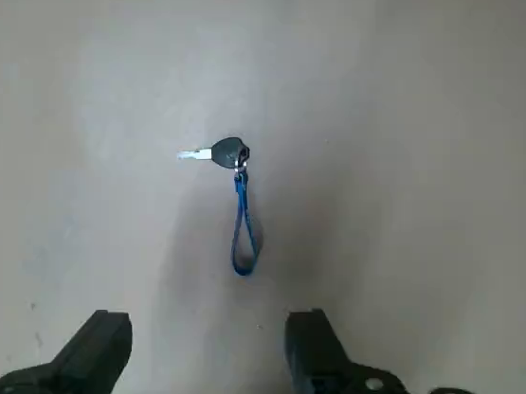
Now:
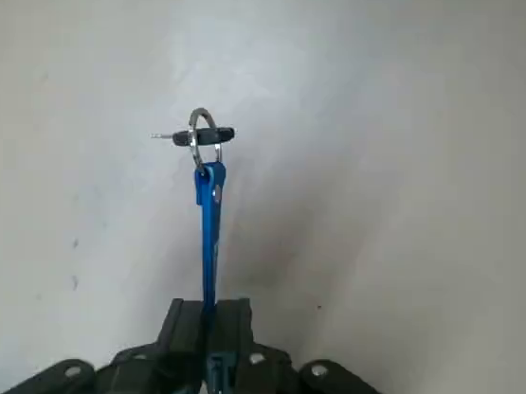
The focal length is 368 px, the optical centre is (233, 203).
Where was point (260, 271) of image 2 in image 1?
[199, 301]
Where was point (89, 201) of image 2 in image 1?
[38, 266]
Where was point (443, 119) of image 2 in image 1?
[333, 140]
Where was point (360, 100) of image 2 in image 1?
[256, 137]
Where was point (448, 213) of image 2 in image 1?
[357, 221]
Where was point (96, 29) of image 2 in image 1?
[13, 118]
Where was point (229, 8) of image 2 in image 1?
[124, 79]
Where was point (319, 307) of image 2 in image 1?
[259, 324]
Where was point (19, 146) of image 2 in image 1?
out of view
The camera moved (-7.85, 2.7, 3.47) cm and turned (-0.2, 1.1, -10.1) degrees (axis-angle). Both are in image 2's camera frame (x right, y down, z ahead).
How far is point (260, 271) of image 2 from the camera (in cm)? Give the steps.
In image 1: (199, 301)
Lens distortion: small
Without the rotation = (199, 301) rotated by (0.2, -1.1, 10.1) degrees = (175, 292)
Disparity in x = 175 - 260 = -85 px
Pixels from centre = 175 - 233 = -58 px
Depth = (focal length * move right - pixels from centre * move ahead) / disparity = (368 * (-7.85) - (-58) * 3.47) / (-85) = (-2888.8 - (-201.26)) / (-85) = -2687.54 / (-85) = 31.6 cm
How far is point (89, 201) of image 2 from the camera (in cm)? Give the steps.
In image 1: (38, 266)
Lens distortion: small
Without the rotation = (38, 266) rotated by (0.2, -1.1, 10.1) degrees = (21, 229)
Disparity in x = 21 - 89 = -68 px
Pixels from centre = 21 - 233 = -212 px
Depth = (focal length * move right - pixels from centre * move ahead) / disparity = (368 * (-7.85) - (-212) * 3.47) / (-68) = (-2888.8 - (-735.64)) / (-68) = -2153.16 / (-68) = 31.7 cm
